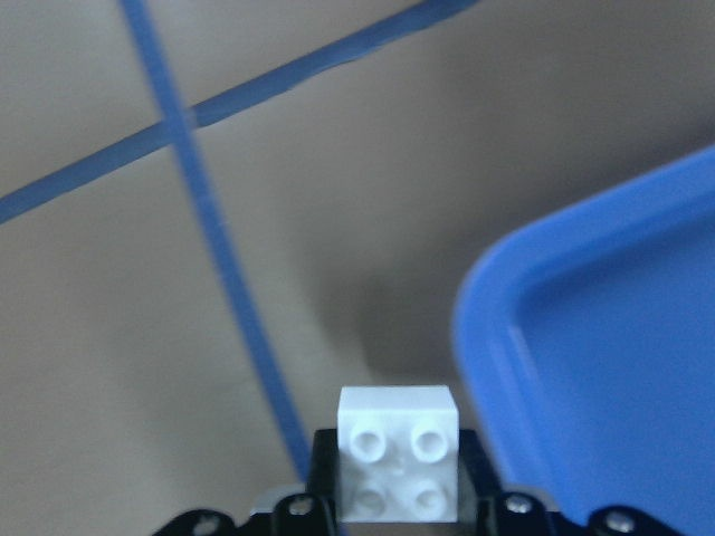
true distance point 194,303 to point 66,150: 0.088 m.
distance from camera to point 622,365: 0.210 m.
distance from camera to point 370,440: 0.143 m.
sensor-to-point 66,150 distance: 0.226 m.
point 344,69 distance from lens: 0.214 m.
